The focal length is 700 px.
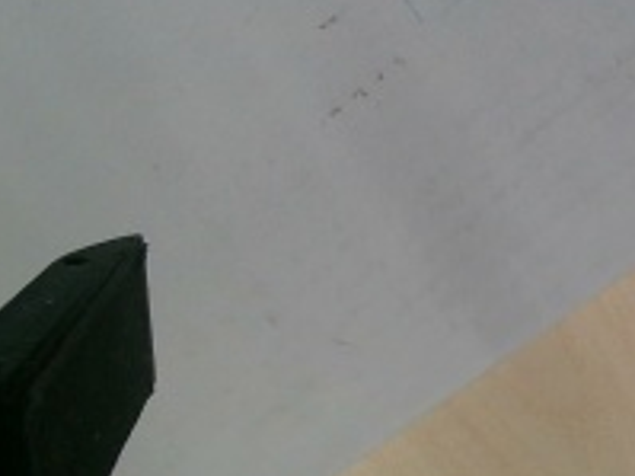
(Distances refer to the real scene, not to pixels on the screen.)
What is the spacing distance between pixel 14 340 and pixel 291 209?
0.193 meters

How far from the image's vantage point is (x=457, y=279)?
26.6 centimetres

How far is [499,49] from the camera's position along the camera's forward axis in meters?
0.251

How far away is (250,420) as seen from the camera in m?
0.276

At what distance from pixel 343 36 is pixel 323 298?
0.098m

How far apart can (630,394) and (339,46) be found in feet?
0.626

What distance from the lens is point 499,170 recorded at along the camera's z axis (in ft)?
0.849

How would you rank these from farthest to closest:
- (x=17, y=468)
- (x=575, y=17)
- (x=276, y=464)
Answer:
(x=276, y=464) → (x=575, y=17) → (x=17, y=468)

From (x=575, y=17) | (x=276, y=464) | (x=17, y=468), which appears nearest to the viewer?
(x=17, y=468)

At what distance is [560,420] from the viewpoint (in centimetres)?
29.5

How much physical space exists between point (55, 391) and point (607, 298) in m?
0.260

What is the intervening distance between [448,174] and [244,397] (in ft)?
0.386

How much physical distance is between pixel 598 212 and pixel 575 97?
1.75 inches

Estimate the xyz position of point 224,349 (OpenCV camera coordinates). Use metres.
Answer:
(-0.036, 0.043, 0.272)

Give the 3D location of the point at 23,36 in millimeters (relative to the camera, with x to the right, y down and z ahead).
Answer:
(-105, -72, 252)

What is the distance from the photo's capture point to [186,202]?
26.2cm

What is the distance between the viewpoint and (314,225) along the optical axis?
0.263m

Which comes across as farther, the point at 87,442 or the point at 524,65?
the point at 524,65

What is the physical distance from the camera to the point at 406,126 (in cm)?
25.6

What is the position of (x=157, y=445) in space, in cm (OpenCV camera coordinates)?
(-6.3, 8.3, 27.9)

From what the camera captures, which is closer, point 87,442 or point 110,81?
point 87,442

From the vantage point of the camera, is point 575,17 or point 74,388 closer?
point 74,388

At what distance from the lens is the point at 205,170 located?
0.260m
